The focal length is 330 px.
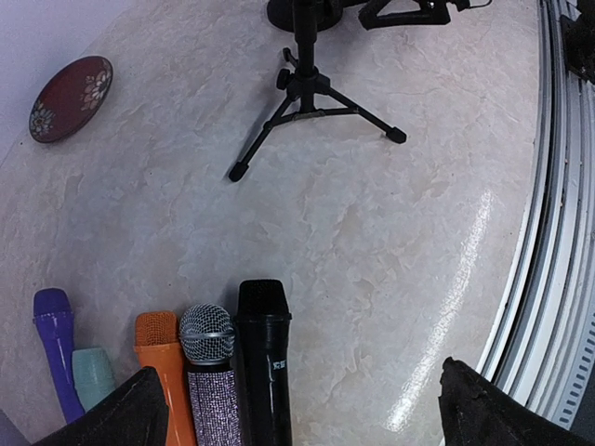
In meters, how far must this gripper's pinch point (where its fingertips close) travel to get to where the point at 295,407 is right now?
0.213

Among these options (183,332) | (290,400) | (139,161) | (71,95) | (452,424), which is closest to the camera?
(452,424)

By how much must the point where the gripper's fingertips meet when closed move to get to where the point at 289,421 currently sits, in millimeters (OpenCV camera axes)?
(-9, 118, 152)

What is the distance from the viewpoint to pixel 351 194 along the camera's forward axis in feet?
1.082

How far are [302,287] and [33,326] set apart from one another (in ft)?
1.104

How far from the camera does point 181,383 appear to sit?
0.825 ft

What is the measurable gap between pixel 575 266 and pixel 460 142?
0.211 meters

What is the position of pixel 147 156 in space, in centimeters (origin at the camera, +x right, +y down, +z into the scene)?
(-17.8, -7.9, 35.5)

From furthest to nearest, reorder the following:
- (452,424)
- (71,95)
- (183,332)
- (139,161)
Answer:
1. (71,95)
2. (139,161)
3. (183,332)
4. (452,424)

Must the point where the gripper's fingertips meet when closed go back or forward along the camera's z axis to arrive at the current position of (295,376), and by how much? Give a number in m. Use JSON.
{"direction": "forward", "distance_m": 0.186}

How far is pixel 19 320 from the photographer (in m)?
0.300

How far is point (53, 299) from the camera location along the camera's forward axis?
269mm

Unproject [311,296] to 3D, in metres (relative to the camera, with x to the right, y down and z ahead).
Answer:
(0.013, 0.068, 0.301)

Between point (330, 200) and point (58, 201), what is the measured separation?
342mm

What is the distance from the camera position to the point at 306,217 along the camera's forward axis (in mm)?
325

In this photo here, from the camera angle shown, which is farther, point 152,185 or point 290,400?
point 152,185

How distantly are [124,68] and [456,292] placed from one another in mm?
526

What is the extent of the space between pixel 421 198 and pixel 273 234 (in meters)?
0.157

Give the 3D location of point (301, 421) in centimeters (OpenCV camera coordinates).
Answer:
(0.3, 18.3, 26.6)

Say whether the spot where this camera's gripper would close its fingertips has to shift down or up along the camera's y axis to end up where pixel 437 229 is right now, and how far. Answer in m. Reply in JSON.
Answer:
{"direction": "up", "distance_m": 0.045}

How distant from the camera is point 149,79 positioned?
39.4 centimetres

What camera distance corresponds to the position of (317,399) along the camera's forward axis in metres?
0.273

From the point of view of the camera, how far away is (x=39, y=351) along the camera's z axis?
0.288 meters

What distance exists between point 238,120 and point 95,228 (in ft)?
0.689

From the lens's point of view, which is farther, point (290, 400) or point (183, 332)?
point (290, 400)

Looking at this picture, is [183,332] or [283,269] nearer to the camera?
[183,332]

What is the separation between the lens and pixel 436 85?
37.1 cm
